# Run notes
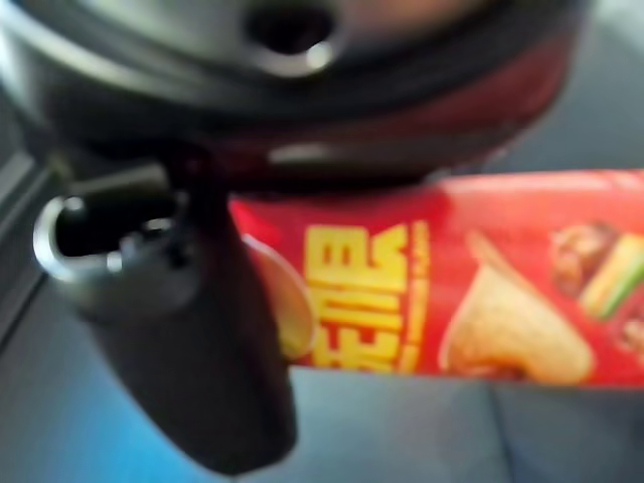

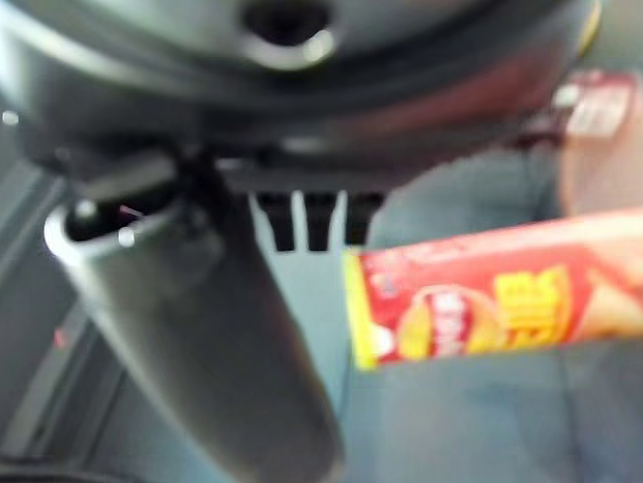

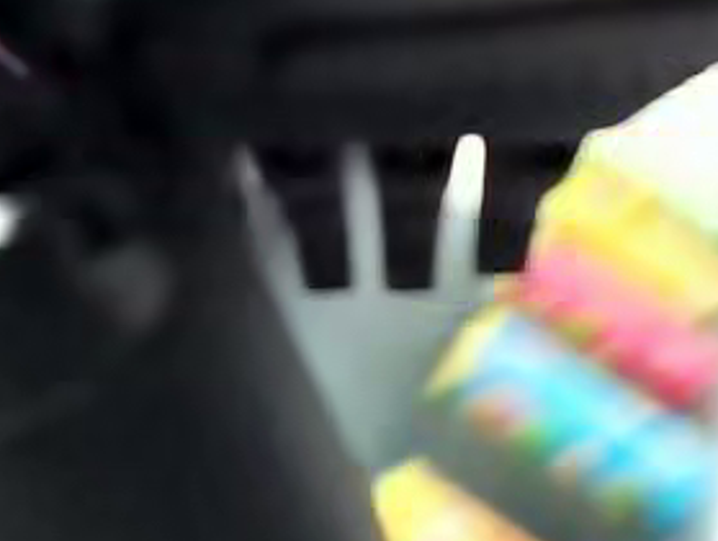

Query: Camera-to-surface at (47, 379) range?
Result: Roughly 2.8 inches.
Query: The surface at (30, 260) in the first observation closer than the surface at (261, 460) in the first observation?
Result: No.
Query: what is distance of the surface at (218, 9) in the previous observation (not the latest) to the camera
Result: Roughly 1.6 inches.
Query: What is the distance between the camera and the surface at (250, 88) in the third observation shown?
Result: Roughly 2.5 inches.
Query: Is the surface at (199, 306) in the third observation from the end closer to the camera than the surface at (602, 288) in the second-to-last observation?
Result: Yes.
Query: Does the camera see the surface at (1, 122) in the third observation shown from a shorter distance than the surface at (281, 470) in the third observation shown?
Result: Yes.
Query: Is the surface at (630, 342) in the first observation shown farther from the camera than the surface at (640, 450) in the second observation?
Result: No.
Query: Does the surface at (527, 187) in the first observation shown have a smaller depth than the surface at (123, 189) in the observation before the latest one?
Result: No.
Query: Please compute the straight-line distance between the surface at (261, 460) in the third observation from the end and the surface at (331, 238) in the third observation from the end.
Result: Roughly 2.8 inches.
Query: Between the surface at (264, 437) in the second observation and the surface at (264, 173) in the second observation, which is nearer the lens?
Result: The surface at (264, 173) in the second observation.
